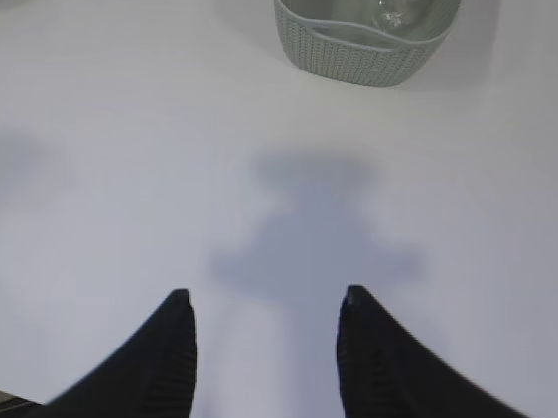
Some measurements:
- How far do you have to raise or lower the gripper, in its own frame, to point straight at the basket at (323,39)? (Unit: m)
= up: 0.028
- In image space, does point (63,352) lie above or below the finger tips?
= below
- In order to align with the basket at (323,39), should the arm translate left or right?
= right
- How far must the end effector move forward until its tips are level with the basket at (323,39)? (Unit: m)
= 0.304
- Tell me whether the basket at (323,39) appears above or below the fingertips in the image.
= above
